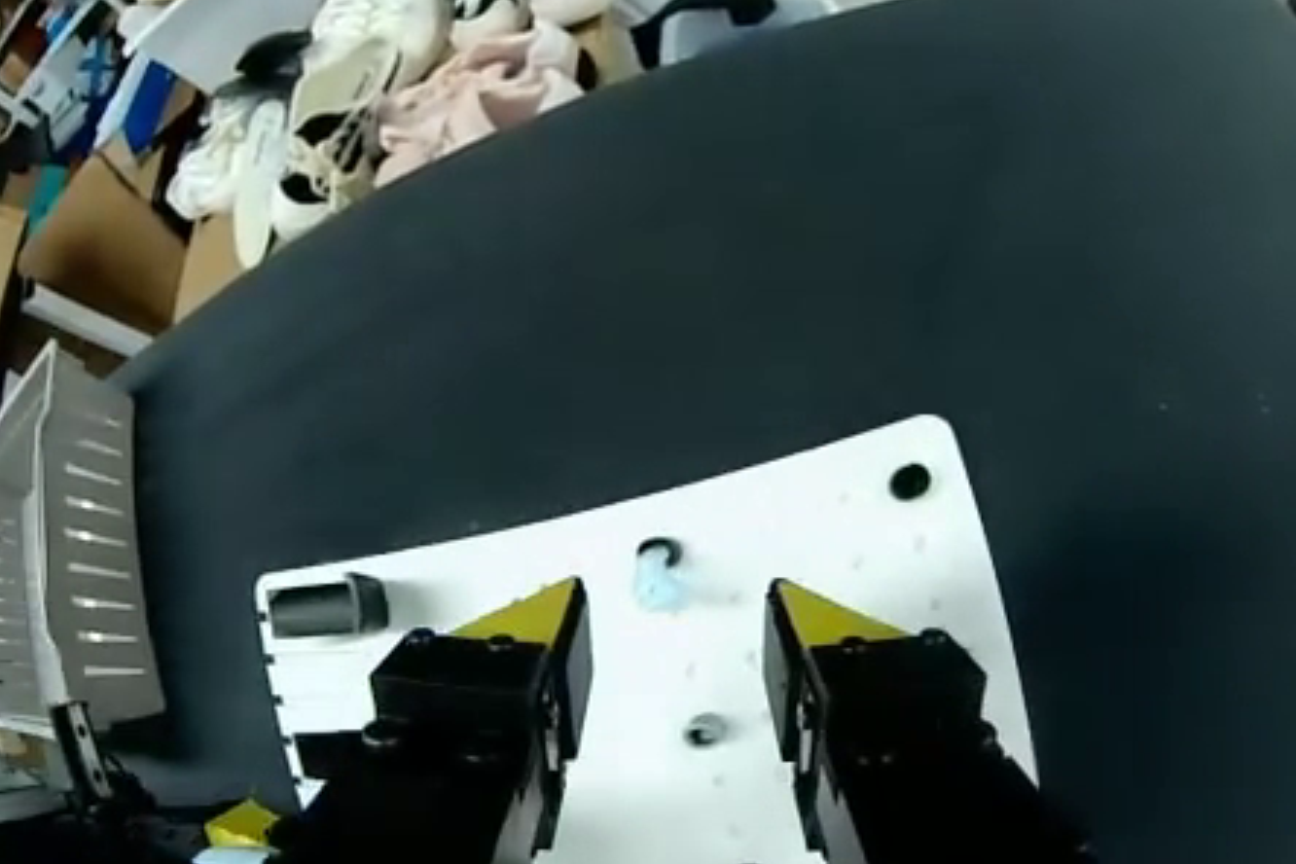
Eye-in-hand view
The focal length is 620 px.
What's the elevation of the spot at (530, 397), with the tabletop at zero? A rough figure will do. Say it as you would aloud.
zero centimetres
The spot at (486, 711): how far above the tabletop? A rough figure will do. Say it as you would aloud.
thirteen centimetres
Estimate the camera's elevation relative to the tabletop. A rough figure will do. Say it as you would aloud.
twenty centimetres
